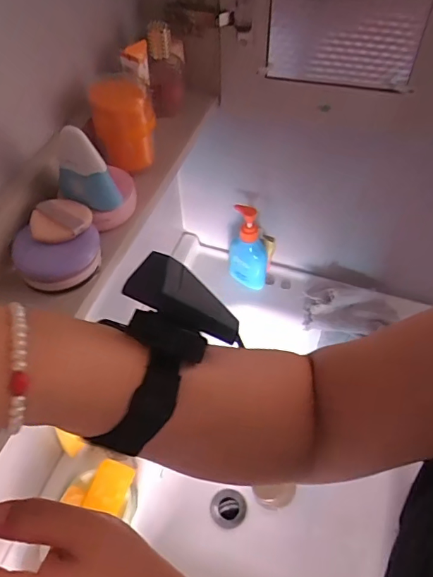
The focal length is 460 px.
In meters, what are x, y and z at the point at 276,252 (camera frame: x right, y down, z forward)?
(0.113, -0.066, 0.860)

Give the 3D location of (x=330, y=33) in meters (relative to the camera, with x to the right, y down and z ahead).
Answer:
(0.126, -0.283, 0.511)

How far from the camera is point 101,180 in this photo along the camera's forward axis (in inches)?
15.96

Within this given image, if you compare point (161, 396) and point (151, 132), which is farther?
point (151, 132)

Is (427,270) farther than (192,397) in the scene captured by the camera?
Yes

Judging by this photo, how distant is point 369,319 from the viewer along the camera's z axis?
0.787m

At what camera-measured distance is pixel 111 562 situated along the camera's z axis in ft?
0.845

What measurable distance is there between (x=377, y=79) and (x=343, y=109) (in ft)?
0.161

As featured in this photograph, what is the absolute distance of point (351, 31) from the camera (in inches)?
19.81

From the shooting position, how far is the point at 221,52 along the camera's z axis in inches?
21.54

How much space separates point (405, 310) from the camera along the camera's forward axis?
31.91 inches

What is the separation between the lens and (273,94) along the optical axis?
22.53 inches

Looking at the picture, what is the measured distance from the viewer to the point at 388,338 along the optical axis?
315 millimetres

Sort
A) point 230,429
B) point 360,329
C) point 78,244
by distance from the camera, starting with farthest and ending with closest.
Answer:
1. point 360,329
2. point 78,244
3. point 230,429

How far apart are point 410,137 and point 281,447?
1.506ft

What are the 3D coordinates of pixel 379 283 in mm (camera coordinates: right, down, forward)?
(291, -8, 826)

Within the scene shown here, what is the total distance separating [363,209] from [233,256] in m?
0.237

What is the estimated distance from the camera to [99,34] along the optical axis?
0.533 meters

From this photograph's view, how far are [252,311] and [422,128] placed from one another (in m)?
0.406

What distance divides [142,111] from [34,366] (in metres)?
0.474

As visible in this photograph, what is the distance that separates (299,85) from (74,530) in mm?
515

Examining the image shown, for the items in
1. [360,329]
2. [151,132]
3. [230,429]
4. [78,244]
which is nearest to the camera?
[230,429]

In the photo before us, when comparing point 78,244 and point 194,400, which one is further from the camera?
point 78,244
